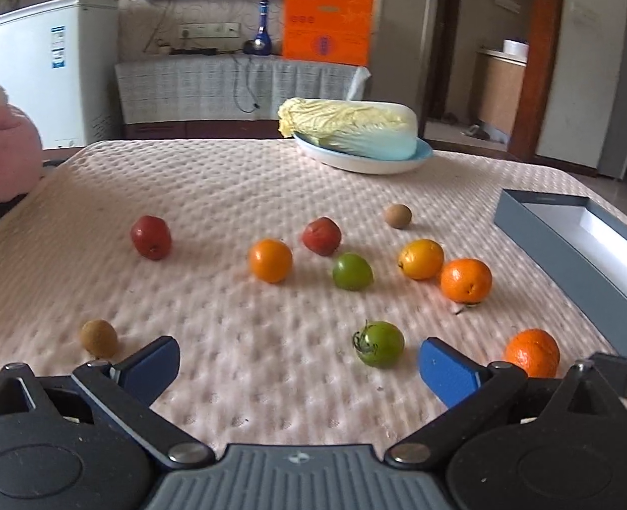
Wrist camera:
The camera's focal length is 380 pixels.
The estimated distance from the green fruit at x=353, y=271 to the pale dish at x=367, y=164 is 22.4 cm.
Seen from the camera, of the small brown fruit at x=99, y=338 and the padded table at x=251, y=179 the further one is the padded table.
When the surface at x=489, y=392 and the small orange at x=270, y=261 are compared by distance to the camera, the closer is the surface at x=489, y=392.
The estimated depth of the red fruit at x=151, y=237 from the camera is 27.1 cm.
